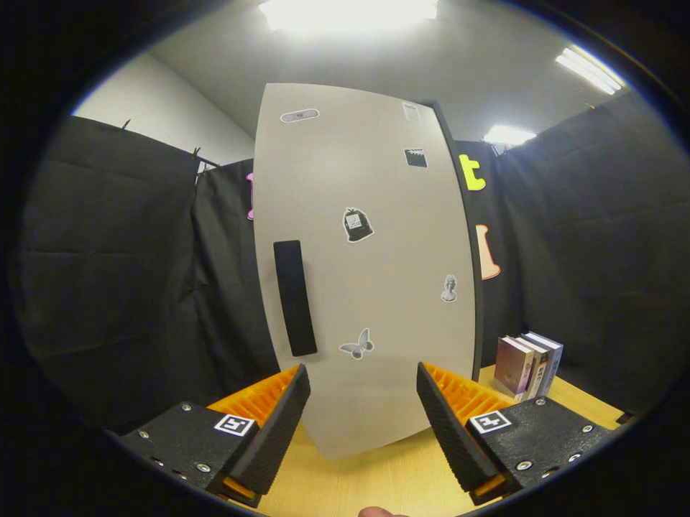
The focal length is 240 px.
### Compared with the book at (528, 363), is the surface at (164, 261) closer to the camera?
Nope.

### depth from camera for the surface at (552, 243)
About 80.8 cm.

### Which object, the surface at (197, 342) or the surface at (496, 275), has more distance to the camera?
The surface at (496, 275).

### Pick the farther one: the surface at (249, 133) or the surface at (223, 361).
The surface at (249, 133).

